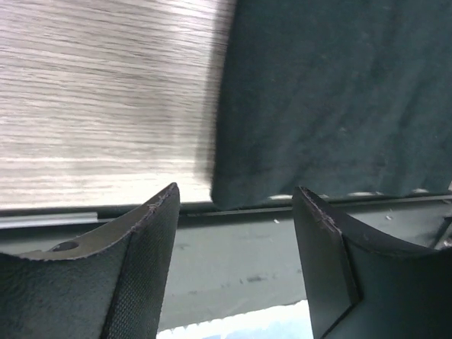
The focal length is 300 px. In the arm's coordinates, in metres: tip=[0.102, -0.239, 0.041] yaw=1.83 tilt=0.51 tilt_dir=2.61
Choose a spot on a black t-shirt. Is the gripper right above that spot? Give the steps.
Black t-shirt: pixel (354, 91)
Going straight down, the gripper lands at: (218, 164)
Error right in the image ≈ 0.089 m
Error up in the image ≈ 0.034 m
Image right, in the arm's axes = (cos(yaw), sin(yaw)) = (cos(1.83), sin(1.83)) = (-0.256, 0.967)
Image up, in the arm's axes = (-sin(yaw), cos(yaw)) = (-0.967, -0.256)
Move = error right · image right + error up · image up = 0.089 · (-0.256, 0.967) + 0.034 · (-0.967, -0.256) = (-0.056, 0.077) m
Target = tip + move = (0.102, -0.239) + (-0.056, 0.077) = (0.046, -0.162) m
Distance to move = √((-0.056)² + 0.077²) = 0.095 m
Lined up (within 0.02 m)? 0.095 ≥ 0.02, so no
